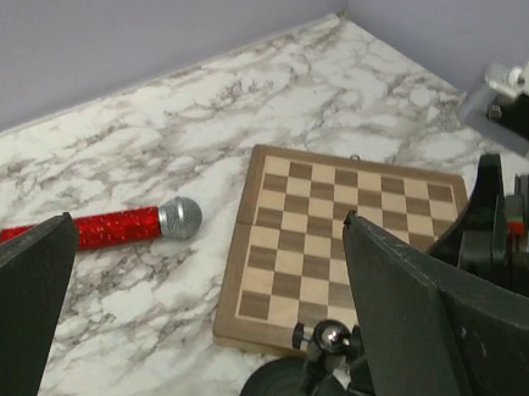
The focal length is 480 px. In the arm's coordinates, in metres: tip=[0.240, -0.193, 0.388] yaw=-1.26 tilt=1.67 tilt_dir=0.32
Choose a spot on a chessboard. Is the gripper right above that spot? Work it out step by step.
Chessboard: at (287, 268)
Spot straight below the gripper: below the image
Error right in the image ~ 0.085 m
Error up in the image ~ 0.212 m
Image right, in the arm's axes = (cos(yaw), sin(yaw)) = (cos(-1.26), sin(-1.26)) = (0.306, -0.952)
Image up, in the arm's axes = (-sin(yaw), cos(yaw)) = (0.952, 0.306)
Move = error right * image right + error up * image up = 0.085 * (0.306, -0.952) + 0.212 * (0.952, 0.306) = (0.228, -0.016) m
Target = tip + move = (0.240, -0.193) + (0.228, -0.016) = (0.468, -0.209) m
Distance to move = sqrt(0.228**2 + (-0.016)**2) = 0.229 m
Lined up (within 0.02 m)? 0.229 >= 0.02, so no
